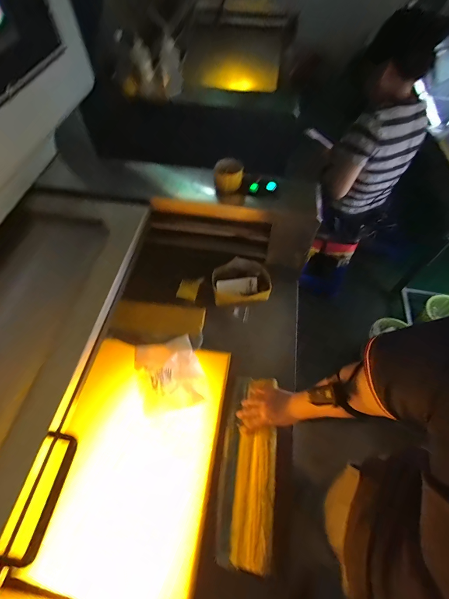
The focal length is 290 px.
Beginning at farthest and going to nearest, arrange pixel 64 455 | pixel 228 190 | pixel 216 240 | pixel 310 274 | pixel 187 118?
pixel 310 274
pixel 187 118
pixel 216 240
pixel 228 190
pixel 64 455

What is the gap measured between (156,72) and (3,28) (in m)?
0.746

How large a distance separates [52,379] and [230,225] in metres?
0.623

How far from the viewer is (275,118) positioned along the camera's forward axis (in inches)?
39.71

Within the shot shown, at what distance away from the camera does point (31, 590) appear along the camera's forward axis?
58.5 cm

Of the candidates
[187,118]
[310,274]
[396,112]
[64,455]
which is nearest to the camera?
[64,455]

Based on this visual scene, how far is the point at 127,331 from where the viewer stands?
0.902m

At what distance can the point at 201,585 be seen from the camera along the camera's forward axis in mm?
824

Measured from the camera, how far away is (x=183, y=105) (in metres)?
1.169

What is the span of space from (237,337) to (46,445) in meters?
0.664

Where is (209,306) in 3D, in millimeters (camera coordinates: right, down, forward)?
(-52, 24, 1021)

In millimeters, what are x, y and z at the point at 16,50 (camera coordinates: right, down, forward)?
(-363, -435, 501)

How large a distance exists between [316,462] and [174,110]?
5.467ft

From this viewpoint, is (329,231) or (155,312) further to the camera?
(329,231)

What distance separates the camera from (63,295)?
0.986 m

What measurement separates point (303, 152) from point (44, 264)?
98.9 cm

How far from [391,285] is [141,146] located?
1.571 m

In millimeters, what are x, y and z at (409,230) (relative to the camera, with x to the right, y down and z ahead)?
(916, -341, 1418)

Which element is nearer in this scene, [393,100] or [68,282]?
[68,282]

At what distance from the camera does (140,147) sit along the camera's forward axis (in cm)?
146.9

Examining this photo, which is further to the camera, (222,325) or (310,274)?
(310,274)

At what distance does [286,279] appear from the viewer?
1044 millimetres

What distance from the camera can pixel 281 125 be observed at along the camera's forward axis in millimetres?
1027
